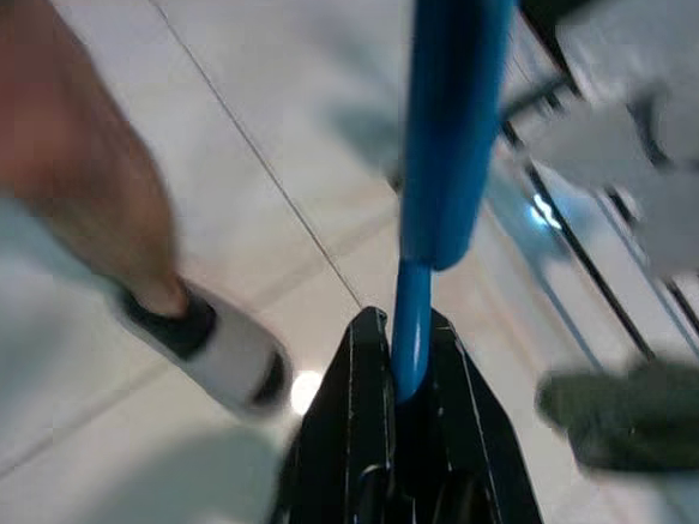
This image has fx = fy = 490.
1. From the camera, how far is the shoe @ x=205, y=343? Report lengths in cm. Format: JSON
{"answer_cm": 60.7}
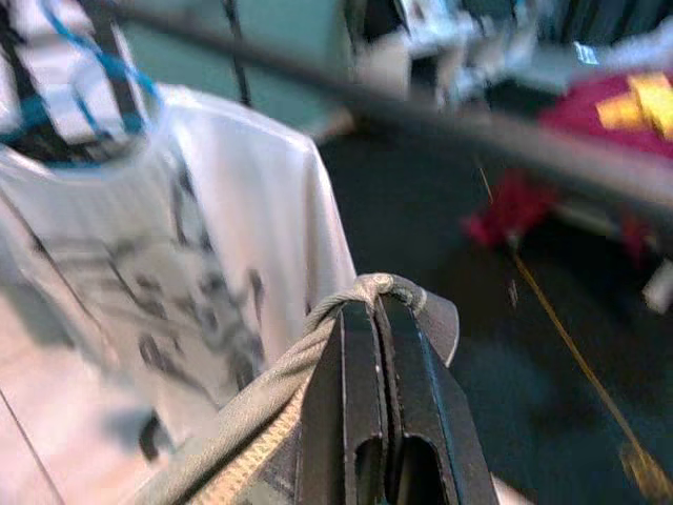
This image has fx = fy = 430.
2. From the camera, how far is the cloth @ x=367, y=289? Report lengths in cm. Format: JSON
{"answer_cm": 10.1}
